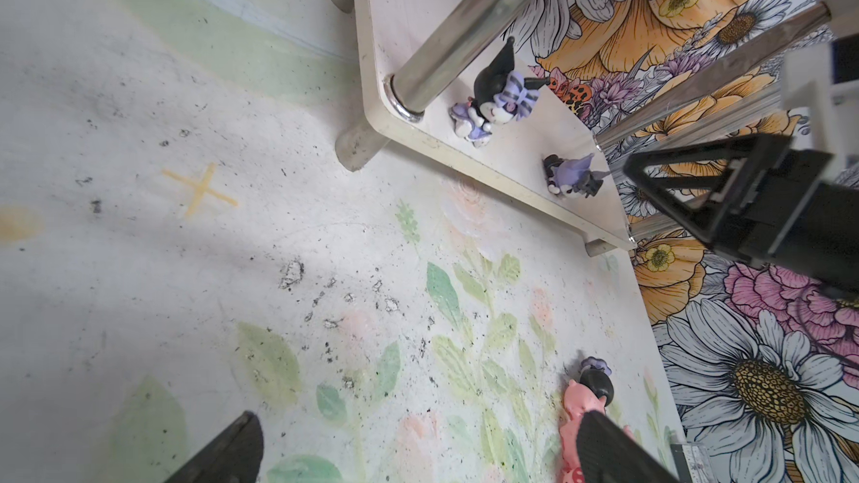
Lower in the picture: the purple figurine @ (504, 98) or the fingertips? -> the fingertips
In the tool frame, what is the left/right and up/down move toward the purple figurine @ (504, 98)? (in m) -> 0.053 metres to the right, 0.074 metres up
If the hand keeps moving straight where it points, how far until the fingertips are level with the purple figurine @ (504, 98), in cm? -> 15.6 centimetres
